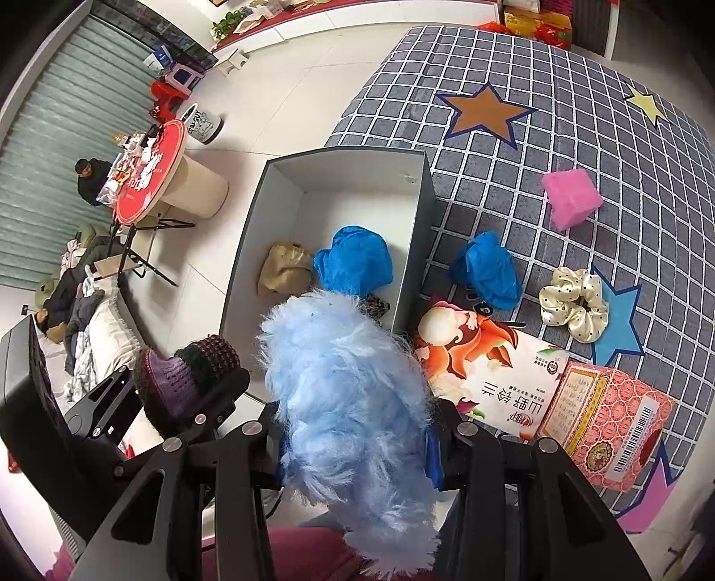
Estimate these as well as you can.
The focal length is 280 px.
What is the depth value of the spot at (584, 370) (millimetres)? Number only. 162
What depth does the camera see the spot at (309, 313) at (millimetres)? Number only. 106
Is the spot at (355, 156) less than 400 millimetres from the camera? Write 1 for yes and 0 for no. 1
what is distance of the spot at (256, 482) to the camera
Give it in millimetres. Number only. 61
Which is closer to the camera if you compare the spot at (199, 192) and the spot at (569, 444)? spot at (569, 444)
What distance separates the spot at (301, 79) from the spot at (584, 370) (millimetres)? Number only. 1927
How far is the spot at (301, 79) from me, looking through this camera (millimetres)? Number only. 1278
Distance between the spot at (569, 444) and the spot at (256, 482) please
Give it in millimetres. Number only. 194
